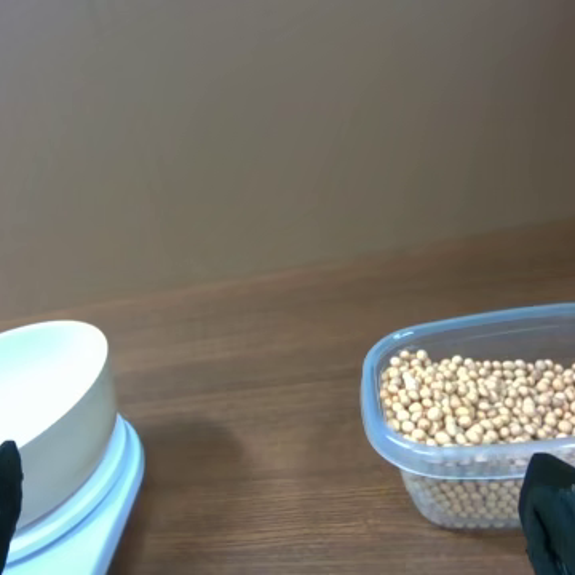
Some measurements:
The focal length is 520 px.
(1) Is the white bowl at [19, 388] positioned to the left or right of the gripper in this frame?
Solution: For alignment with the white bowl at [19, 388], the direction of travel is left.
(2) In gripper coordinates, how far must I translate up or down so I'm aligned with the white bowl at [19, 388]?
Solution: In the end effector's frame, the vertical correction needed to align with the white bowl at [19, 388] is 165 millimetres down.
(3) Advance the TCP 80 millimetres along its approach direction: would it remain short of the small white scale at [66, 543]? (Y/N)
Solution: Y.
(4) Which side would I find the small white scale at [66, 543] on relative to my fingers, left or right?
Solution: From the hand's current position, the small white scale at [66, 543] is to the left.
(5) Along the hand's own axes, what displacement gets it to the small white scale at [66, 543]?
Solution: The fingertips will meet the small white scale at [66, 543] after a gripper-frame move of 122 millimetres to the left, 192 millimetres down and 140 millimetres forward.
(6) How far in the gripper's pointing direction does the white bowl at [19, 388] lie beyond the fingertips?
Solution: The approach depth from the fingertips to the white bowl at [19, 388] is about 255 millimetres.
